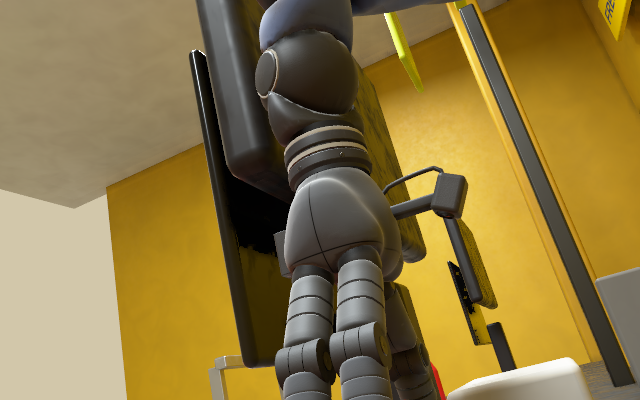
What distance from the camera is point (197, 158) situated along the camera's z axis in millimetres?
5967

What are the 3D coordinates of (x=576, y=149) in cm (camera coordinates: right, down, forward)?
(215.2, -42.4, 434.3)

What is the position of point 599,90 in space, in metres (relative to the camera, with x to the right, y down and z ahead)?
(2.365, -0.926, 4.380)

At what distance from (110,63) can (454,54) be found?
123.69 inches

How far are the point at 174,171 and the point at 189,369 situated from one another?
2.231 m

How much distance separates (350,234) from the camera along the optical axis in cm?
29.2

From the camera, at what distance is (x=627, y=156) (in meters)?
4.176

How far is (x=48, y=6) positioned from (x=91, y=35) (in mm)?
396

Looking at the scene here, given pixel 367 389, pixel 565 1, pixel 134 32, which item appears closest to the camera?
pixel 367 389

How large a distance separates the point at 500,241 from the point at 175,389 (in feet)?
11.694

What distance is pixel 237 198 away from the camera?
1.698ft

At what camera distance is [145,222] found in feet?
19.869

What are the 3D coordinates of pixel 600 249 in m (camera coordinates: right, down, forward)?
(2.220, 0.392, 4.098)

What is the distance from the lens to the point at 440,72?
16.411 ft

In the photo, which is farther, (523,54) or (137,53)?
(523,54)

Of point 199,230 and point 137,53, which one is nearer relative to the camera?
point 137,53

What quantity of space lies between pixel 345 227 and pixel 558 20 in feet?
16.816

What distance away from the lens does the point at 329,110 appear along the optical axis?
1.227 feet

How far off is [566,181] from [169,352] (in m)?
4.230

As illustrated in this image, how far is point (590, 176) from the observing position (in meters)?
4.251

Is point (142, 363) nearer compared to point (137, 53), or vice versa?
point (137, 53)

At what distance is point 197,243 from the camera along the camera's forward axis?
18.652 feet

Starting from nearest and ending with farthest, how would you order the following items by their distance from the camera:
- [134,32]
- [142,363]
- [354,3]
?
[354,3] → [134,32] → [142,363]
